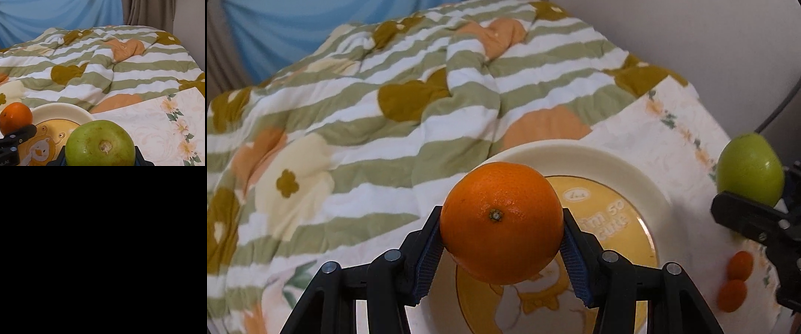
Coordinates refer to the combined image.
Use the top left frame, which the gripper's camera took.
When the pale flowered cloth located at (178, 141) and the striped flowered quilt located at (99, 69) are compared by distance to the camera, the closer is the pale flowered cloth.
Looking at the plate located at (63, 110) and the blue sheet located at (54, 6), what sits nearer the lens is the plate.
The real-world distance between the plate located at (63, 110) and the blue sheet located at (54, 6) is approximately 125 cm.
The depth of point (41, 101) is 55 cm.
